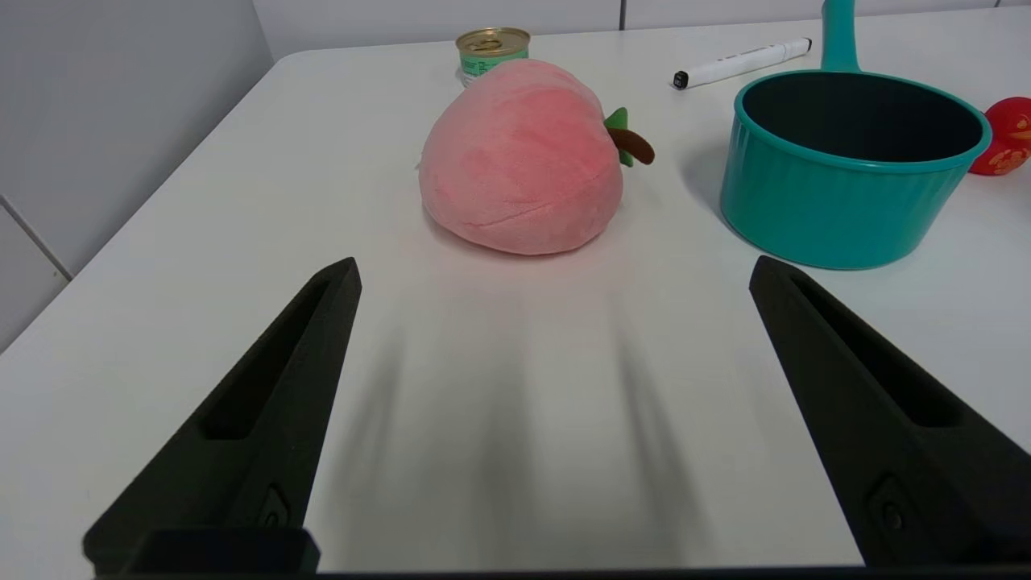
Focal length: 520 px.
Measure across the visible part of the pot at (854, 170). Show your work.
Actual span ≈ 11.8 cm
Opposite edges: (754, 80), (926, 233)
Apparent span = √((926 − 754)² + (233 − 80)²) = 230 px
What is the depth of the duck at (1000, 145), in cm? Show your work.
Actual span ≈ 4.3 cm
Opposite edges: (1000, 101), (1000, 175)
Apparent span = 175 − 101 = 74 px
Distance = focal length × actual span / apparent span = 520 × 4.3 / 74 = 30.2 cm
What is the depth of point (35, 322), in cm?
26.2
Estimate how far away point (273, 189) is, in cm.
35.1
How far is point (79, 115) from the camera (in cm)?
30.9
